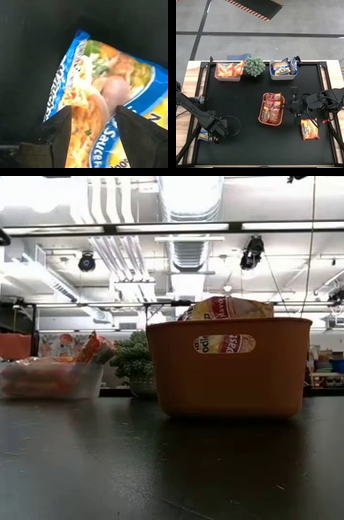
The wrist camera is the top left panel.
Lining up the fingers on the yellow-and-blue Maruchan packet @ 126,88 means moving them 2.2 centimetres right and 1.7 centimetres up.
